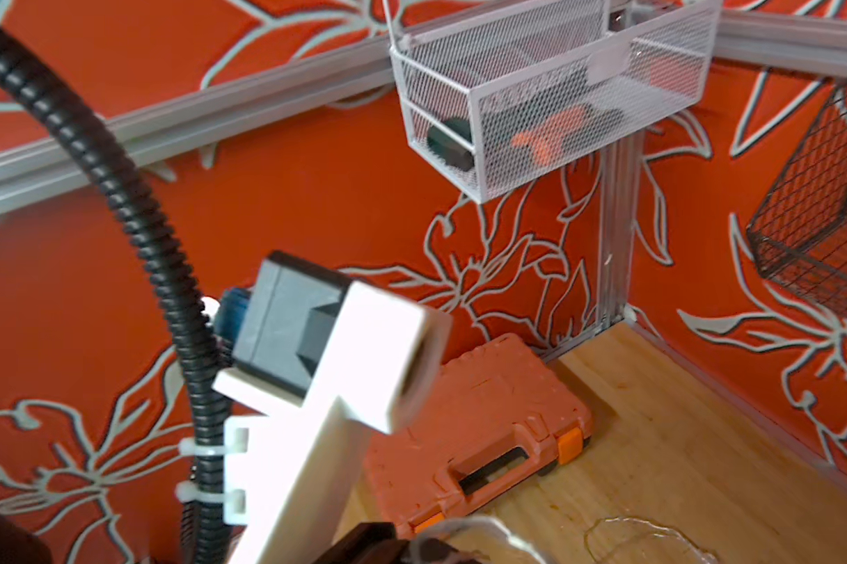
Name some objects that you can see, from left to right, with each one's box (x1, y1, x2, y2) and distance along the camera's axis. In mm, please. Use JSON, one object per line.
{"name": "orange plastic object", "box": [365, 334, 593, 538], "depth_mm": 579}
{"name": "dark green object", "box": [427, 117, 475, 172], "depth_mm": 412}
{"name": "orange plastic object", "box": [512, 104, 590, 167], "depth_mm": 375}

